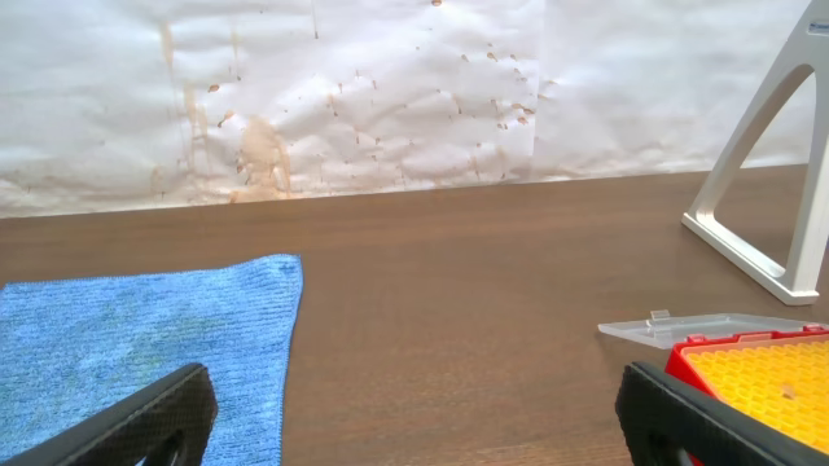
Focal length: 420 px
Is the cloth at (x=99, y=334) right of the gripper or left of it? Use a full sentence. With respect to the fingers, the cloth at (x=99, y=334) is located on the left.
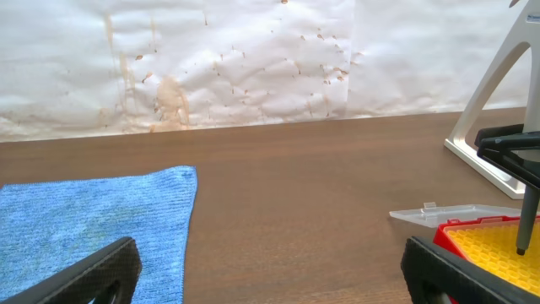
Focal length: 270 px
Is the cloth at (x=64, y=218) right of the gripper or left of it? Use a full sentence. With respect to the fingers, the cloth at (x=64, y=218) is located on the left.
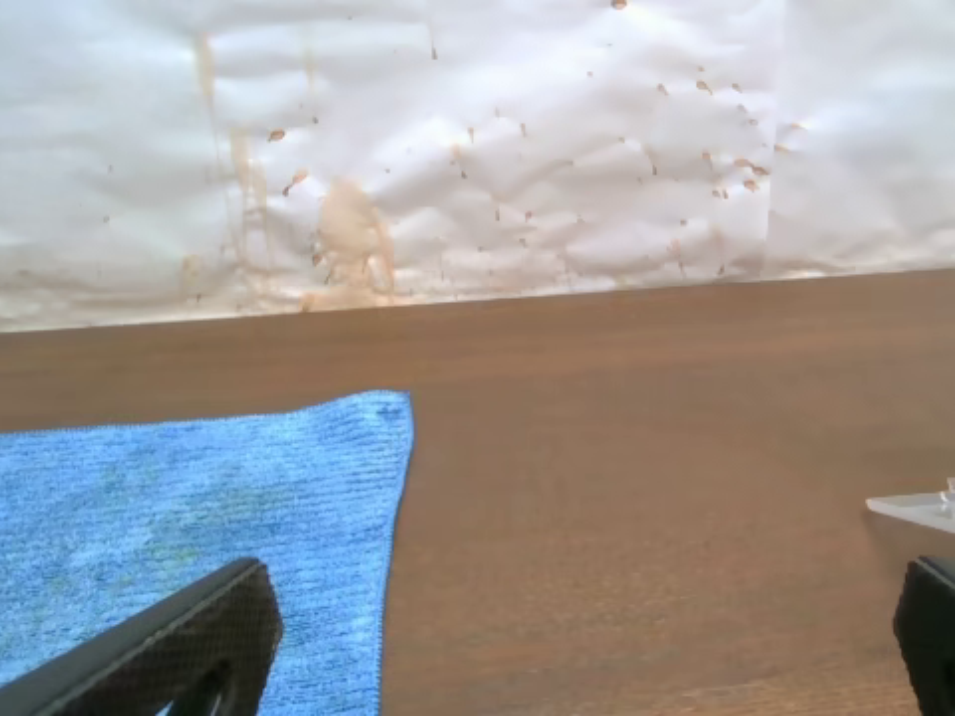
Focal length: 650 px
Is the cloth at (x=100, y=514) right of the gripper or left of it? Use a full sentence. With respect to the fingers, the cloth at (x=100, y=514) is located on the left.
